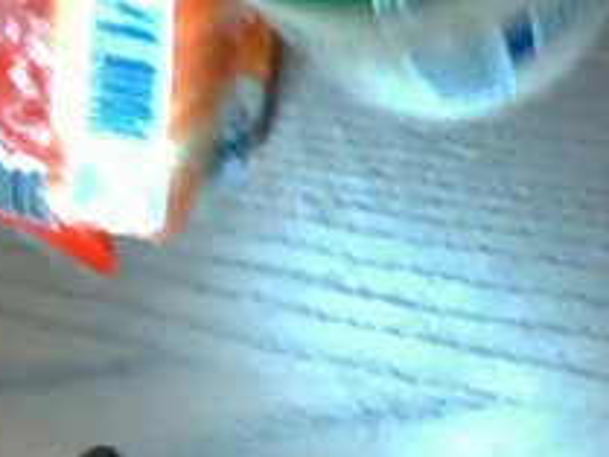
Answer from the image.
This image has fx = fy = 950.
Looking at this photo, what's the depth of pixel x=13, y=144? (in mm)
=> Roughly 207 millimeters.
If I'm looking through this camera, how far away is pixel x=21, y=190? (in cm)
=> Pixel x=21, y=190 sits about 21.4 centimeters away.
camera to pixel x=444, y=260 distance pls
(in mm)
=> Estimated at 222 millimeters.
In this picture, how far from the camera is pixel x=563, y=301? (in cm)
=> It's 21.8 centimeters away.
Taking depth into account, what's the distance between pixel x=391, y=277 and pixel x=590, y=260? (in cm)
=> About 4.7 centimeters, straight-line.
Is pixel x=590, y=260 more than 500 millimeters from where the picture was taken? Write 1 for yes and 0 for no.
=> 0
